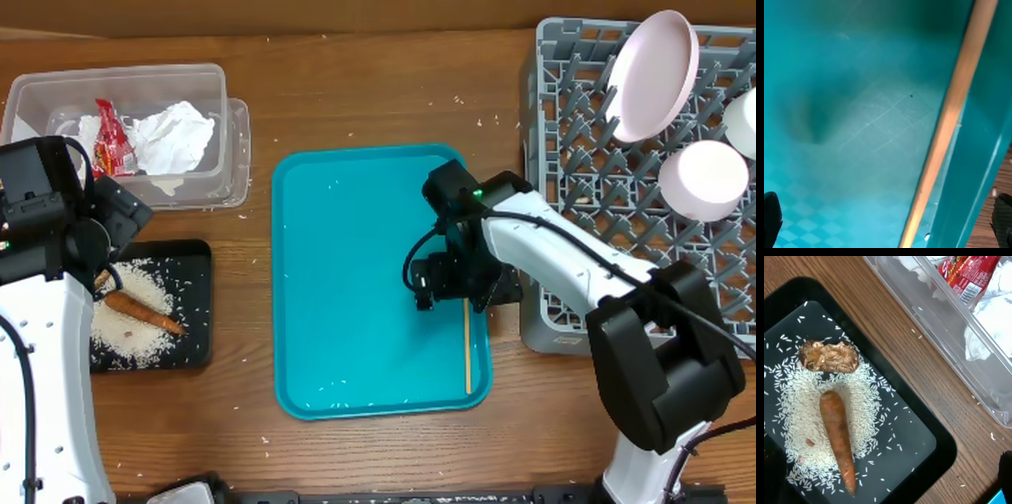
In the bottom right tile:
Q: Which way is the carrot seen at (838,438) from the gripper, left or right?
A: Left, as far as I can tell.
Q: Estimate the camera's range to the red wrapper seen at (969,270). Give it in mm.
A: The camera is 281mm from the red wrapper seen at (969,270).
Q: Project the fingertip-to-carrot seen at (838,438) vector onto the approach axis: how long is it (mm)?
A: Close to 122mm.
